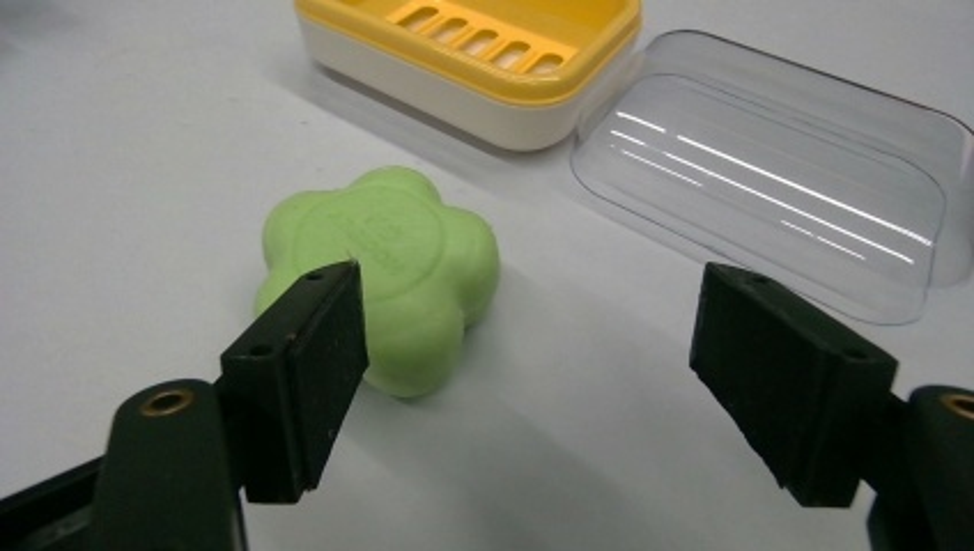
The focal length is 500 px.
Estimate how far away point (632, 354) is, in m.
0.15
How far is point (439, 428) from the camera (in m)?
0.13
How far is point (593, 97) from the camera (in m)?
0.19
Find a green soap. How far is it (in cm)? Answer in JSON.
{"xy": [421, 244], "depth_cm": 12.5}
